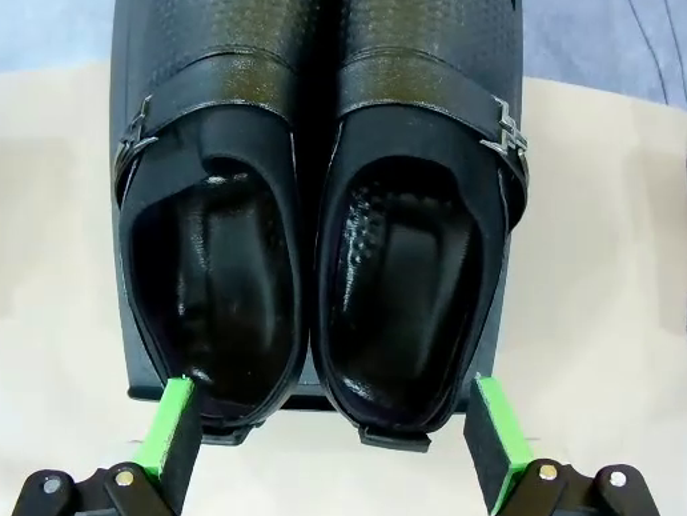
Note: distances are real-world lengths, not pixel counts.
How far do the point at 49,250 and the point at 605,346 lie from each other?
0.43 metres

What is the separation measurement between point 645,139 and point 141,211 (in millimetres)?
365

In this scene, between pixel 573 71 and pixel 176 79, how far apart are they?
4.309 ft

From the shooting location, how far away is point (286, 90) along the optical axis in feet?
0.48

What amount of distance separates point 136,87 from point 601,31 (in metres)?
1.41

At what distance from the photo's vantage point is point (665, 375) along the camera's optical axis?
327mm

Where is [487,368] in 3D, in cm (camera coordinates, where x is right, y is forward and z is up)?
(8.2, 26.0, -6.2)

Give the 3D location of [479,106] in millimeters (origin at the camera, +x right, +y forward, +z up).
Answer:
(44, 146, 48)

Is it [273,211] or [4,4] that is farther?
[4,4]

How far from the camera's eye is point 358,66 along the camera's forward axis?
5.78 inches

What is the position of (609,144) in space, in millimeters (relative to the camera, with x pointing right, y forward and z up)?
(204, 326, 86)

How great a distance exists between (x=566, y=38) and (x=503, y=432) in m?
1.38

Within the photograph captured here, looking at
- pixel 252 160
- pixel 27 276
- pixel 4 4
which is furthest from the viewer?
pixel 4 4

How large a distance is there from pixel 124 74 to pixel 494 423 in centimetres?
22.4

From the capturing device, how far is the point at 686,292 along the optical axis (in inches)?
12.90

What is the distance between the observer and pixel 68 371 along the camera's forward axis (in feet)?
1.05

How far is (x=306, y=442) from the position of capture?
32.3cm

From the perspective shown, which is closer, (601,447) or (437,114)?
(437,114)

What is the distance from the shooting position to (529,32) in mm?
1162

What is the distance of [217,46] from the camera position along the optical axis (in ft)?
0.48

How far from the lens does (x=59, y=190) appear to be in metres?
0.32

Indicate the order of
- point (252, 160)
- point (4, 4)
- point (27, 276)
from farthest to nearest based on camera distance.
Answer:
point (4, 4) > point (27, 276) > point (252, 160)

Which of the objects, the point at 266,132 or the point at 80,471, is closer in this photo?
the point at 266,132
